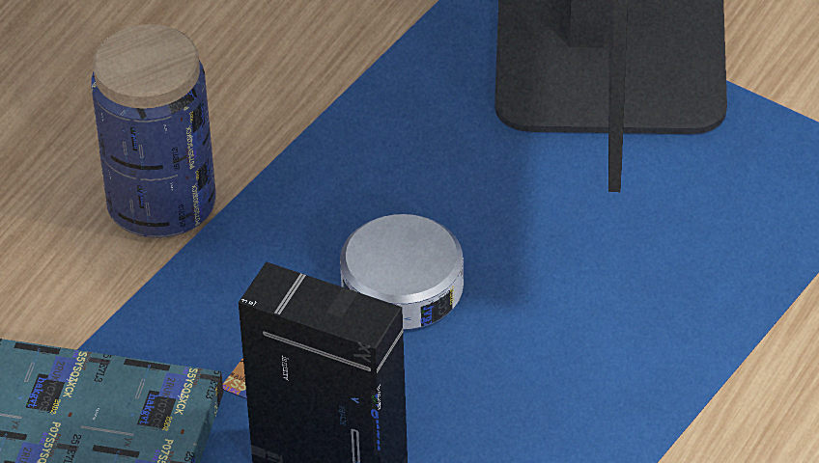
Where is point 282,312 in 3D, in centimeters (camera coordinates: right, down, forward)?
(-8.0, 5.1, 203.9)

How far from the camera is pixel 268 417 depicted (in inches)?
83.34

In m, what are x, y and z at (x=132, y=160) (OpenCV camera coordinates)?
(-0.191, -0.049, 2.250)

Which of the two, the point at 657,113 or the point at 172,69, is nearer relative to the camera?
the point at 172,69

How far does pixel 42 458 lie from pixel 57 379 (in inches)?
2.72

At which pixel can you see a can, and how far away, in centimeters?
[406,266], 223.8 centimeters

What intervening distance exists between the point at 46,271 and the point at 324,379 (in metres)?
0.313

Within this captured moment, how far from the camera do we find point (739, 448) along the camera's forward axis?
7.106ft

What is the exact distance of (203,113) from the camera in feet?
7.390

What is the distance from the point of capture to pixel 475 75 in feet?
7.937

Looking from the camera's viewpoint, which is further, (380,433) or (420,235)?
(420,235)

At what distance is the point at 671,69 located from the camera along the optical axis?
2404 millimetres

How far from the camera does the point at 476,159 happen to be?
7.736 ft

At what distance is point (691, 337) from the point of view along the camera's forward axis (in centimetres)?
223.4

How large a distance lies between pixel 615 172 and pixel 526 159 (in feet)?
0.746

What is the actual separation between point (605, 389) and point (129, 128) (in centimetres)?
37.0

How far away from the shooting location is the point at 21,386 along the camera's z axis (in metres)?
2.185

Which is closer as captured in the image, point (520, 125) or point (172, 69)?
point (172, 69)
